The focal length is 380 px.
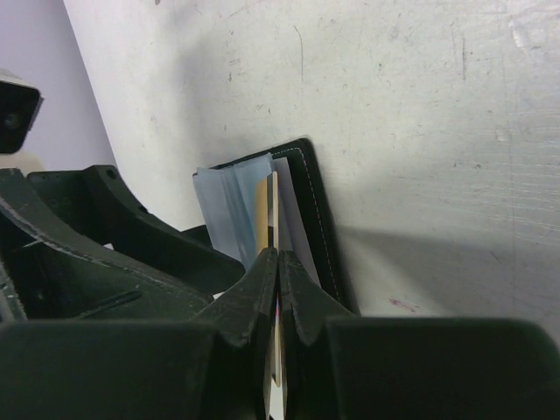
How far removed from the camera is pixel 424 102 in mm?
107

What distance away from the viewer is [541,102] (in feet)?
0.27

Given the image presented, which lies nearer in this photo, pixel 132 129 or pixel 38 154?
pixel 132 129

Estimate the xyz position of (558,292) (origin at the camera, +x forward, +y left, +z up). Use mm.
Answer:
(93, -69, -21)

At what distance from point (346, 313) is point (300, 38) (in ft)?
0.35

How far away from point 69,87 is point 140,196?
243 millimetres

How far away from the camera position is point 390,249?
139 millimetres

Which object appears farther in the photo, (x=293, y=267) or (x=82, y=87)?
(x=82, y=87)

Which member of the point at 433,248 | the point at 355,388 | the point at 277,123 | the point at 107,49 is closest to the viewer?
the point at 355,388

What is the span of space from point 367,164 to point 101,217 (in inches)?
6.88

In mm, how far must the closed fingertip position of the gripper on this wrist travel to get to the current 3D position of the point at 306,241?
26

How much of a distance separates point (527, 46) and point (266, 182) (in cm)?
12.0

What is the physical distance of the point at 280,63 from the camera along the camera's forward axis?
16.0 cm

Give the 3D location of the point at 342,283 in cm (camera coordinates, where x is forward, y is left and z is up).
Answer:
(17.0, -2.8, -3.3)

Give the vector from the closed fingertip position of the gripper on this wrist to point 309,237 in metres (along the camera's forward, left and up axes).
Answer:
(0.019, -0.014, 0.006)

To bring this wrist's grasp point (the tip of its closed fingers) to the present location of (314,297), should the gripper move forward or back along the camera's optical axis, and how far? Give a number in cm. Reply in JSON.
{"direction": "back", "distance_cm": 5.6}

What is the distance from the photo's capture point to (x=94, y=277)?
18.0cm

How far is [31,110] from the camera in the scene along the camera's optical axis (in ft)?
0.70

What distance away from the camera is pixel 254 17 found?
16.4 centimetres

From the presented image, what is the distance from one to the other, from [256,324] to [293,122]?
0.360 feet

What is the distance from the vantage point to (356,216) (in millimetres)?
150

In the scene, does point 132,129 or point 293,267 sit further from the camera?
point 132,129

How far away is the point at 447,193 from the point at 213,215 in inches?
7.00

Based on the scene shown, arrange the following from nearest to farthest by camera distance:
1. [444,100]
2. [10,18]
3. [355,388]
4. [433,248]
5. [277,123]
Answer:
[355,388]
[444,100]
[433,248]
[277,123]
[10,18]

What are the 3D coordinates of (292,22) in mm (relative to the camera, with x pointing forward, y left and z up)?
(145, -5, 72)

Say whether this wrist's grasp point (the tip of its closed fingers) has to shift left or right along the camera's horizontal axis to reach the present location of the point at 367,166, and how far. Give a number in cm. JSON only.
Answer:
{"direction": "right", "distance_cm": 3.3}

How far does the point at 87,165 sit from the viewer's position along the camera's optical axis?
25.49 inches
